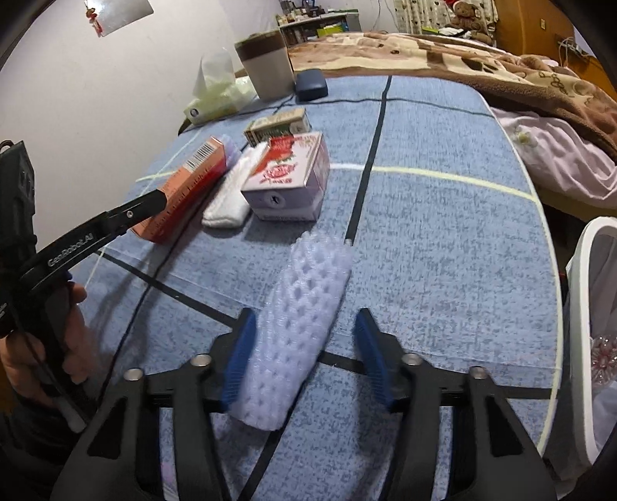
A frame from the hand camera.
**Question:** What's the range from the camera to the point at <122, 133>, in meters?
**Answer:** 0.860 m.

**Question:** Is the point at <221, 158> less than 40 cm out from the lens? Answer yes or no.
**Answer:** Yes.

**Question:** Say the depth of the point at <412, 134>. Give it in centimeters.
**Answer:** 20.0 cm.

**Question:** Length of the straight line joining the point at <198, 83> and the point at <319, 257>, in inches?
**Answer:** 17.8 in.

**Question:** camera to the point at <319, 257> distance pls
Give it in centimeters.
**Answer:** 12.4 cm.

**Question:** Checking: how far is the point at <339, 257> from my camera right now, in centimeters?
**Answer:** 12.6 cm.

